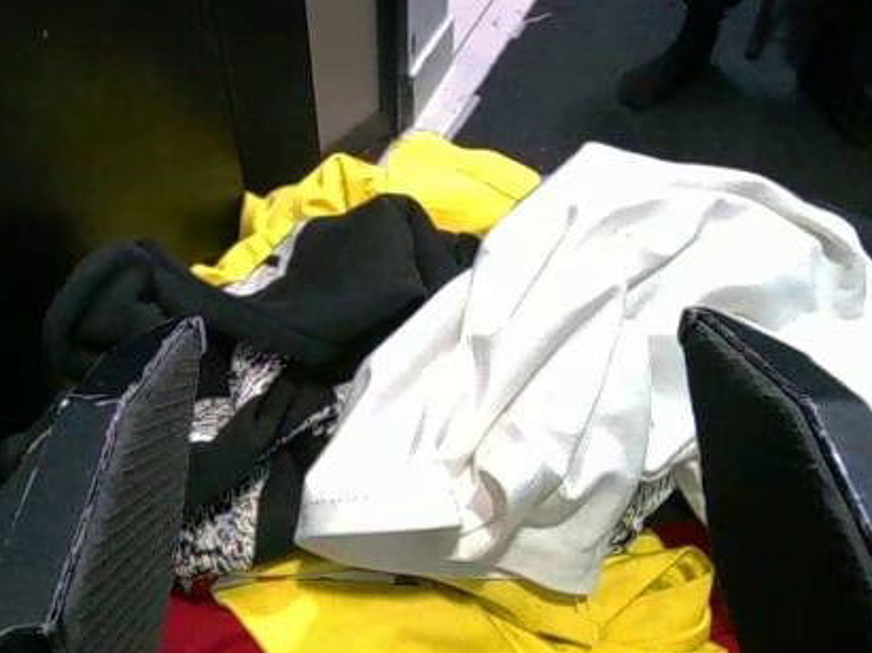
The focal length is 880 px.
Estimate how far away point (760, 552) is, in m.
0.087
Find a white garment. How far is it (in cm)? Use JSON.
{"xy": [520, 414], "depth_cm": 26.8}
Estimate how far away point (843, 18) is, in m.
1.312
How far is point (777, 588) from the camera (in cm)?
8.3
